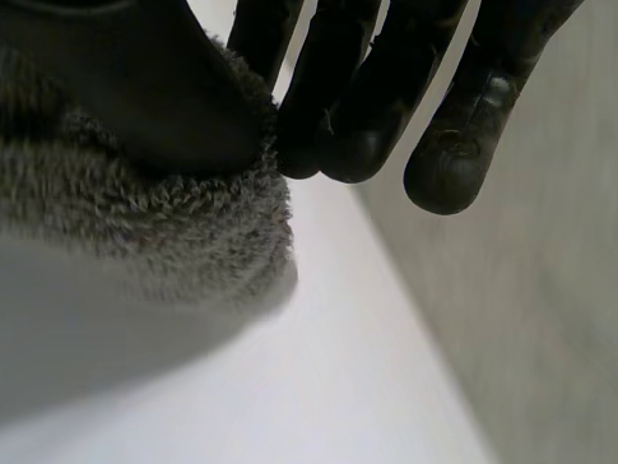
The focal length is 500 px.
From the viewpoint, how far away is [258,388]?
348 mm

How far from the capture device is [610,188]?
56.7 cm

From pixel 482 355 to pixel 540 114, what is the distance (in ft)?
0.979

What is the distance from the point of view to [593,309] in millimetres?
584

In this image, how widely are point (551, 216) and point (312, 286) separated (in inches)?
12.28

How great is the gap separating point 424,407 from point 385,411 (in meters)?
0.093

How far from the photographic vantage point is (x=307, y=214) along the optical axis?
0.531 m

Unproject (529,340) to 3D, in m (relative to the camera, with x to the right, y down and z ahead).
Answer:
(0.262, 0.130, 0.614)

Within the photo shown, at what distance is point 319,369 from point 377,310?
0.532 feet

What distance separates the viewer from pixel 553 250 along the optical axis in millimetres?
596

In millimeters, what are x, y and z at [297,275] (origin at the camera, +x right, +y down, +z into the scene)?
(-11, 39, 453)

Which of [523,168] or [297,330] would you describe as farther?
[523,168]

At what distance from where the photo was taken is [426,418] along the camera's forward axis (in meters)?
0.533

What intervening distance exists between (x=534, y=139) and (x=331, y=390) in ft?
1.264

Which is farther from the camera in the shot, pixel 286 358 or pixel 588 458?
pixel 588 458

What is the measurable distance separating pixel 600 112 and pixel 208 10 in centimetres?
46.1

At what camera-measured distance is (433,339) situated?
2.160 feet

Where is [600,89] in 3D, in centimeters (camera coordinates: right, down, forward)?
(32.3, -15.8, 56.3)

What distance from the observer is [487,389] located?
25.08 inches

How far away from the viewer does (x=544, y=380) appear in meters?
0.610

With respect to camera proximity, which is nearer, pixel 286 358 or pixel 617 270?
pixel 286 358
